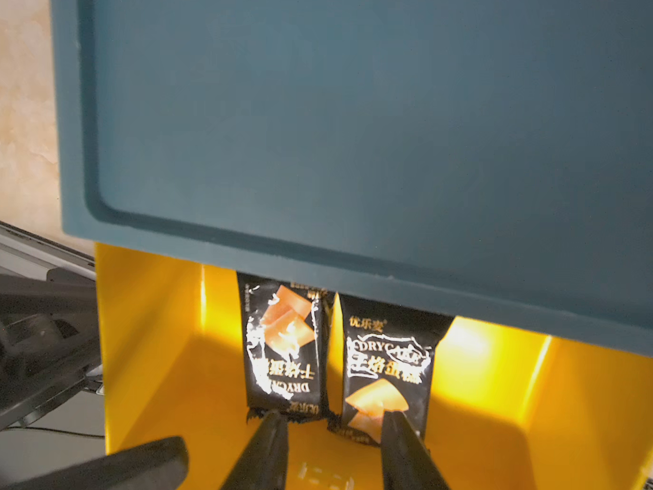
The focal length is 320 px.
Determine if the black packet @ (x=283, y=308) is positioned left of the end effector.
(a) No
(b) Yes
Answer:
b
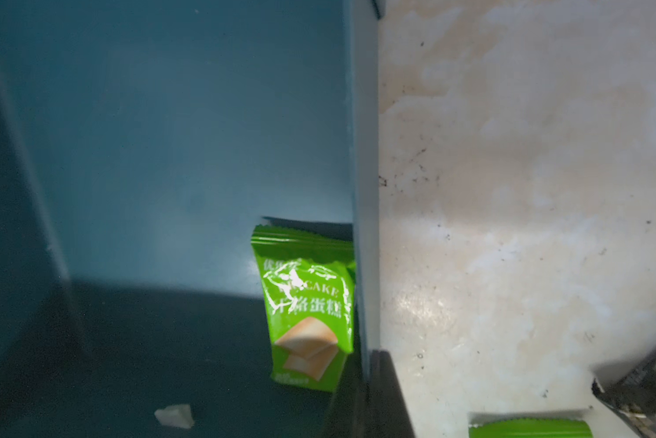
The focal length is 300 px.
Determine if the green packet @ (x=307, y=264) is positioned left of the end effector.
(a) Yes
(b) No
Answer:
a
